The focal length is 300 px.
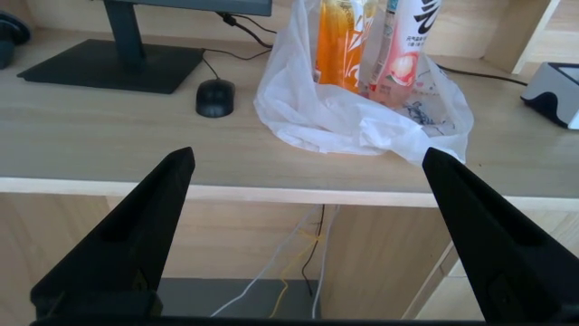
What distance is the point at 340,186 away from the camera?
300 mm

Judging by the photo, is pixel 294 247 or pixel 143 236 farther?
pixel 294 247

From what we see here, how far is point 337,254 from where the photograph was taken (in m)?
0.88

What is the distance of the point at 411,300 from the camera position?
0.48m

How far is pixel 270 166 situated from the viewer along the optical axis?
0.32m

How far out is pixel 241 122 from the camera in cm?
38.7

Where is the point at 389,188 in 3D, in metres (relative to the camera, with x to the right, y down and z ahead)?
(0.103, 0.017, 0.302)

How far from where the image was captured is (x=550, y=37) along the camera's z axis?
2.270 feet

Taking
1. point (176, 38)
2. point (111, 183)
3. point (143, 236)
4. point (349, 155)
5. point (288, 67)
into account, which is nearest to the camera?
point (143, 236)

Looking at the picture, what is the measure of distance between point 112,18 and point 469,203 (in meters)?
0.55

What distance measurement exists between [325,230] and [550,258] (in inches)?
36.23

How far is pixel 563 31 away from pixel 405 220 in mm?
630

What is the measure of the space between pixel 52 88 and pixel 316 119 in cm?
38.5

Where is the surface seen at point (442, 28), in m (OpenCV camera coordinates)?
(0.351, -0.324, 0.664)

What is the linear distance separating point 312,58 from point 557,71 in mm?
380

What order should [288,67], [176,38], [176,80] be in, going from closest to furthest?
[288,67] < [176,80] < [176,38]

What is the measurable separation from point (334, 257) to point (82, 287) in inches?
35.38

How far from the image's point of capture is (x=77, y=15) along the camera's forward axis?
0.60 m

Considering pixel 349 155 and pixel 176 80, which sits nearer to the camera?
pixel 349 155

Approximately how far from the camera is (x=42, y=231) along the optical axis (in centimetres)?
68.0

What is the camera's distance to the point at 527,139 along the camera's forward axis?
0.41 metres

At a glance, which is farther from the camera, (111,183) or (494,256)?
(111,183)

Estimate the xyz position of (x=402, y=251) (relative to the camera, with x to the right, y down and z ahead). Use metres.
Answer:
(0.196, 0.135, 0.509)
